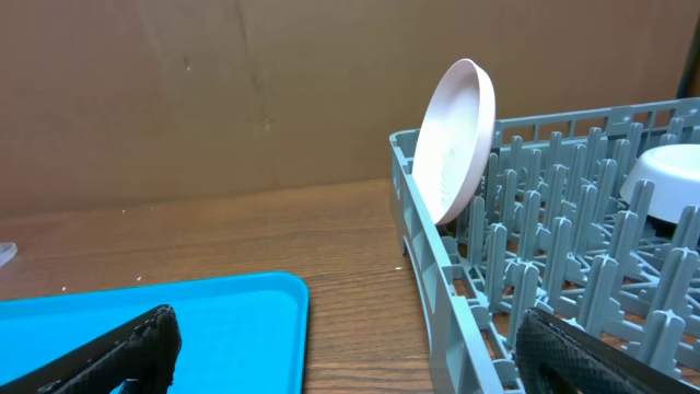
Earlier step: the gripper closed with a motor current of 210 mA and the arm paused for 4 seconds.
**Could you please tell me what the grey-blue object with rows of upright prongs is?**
A dish rack.

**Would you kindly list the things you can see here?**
I can see a dish rack holding a white plate and a white bowl, a bright blue tray, a wooden surface, and two dark gripper fingers.

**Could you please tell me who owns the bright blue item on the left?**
Sorry, the photo can't show that.

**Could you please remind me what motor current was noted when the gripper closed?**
The motor current noted was 210 mA.

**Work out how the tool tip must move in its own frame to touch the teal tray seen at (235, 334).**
left: 108 mm, down: 189 mm, forward: 179 mm

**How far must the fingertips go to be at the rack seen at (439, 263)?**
approx. 154 mm

